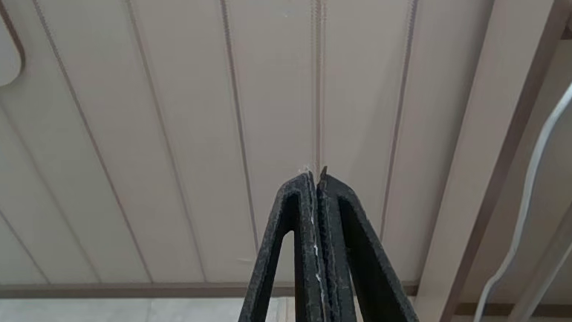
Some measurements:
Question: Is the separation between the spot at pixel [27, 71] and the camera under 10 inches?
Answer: no

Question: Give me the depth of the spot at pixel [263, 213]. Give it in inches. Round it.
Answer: 33 inches.

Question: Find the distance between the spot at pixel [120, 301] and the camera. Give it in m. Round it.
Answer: About 0.95 metres.

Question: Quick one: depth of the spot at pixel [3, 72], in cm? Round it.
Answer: It's 63 centimetres away.

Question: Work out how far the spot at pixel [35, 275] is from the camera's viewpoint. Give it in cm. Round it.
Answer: The depth is 93 centimetres.

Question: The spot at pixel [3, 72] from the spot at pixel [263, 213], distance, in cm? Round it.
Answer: Roughly 44 centimetres.

